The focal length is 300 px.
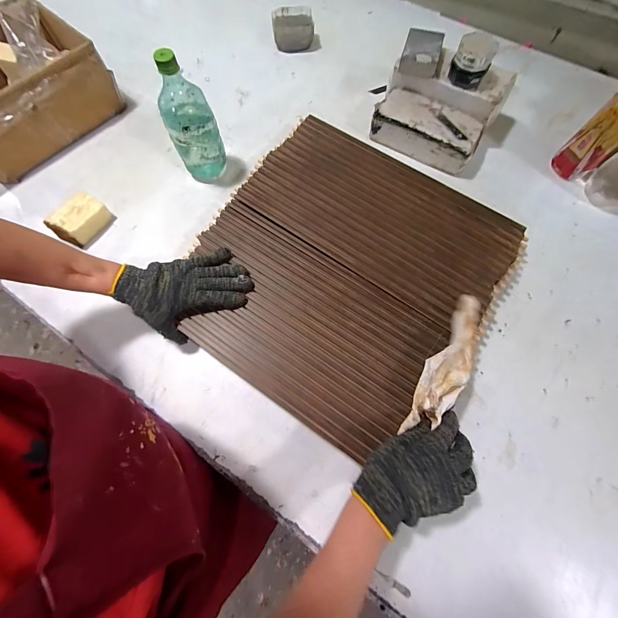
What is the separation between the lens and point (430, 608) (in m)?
0.372

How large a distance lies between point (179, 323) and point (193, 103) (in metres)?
0.402

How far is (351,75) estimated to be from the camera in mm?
723

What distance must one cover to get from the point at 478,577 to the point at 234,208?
2.144 ft

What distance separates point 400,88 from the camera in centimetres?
62.9

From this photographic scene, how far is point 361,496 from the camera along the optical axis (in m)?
0.331

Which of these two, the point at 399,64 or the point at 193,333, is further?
the point at 399,64

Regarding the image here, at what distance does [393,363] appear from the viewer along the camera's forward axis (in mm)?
430

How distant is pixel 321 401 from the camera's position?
1.353 feet

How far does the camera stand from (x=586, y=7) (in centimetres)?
68.5

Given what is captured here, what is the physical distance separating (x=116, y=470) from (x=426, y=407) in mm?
327

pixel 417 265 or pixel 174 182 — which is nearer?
pixel 417 265

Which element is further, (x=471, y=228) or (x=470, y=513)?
(x=471, y=228)

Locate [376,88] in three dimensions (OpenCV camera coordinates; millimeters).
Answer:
(163, -531, 713)

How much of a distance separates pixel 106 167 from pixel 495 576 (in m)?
0.987

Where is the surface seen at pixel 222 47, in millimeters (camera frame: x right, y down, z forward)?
(-223, -673, 763)

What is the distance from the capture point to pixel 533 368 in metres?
0.481

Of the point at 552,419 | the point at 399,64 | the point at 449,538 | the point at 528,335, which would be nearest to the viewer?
the point at 449,538

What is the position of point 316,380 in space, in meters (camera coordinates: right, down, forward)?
(0.011, 0.102, 0.422)

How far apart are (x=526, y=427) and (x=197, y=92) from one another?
0.767 meters

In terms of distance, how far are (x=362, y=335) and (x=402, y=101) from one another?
1.715ft

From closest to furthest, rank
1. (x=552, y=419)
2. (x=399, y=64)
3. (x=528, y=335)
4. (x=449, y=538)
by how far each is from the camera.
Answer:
(x=449, y=538) < (x=552, y=419) < (x=528, y=335) < (x=399, y=64)

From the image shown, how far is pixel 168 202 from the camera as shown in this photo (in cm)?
60.4
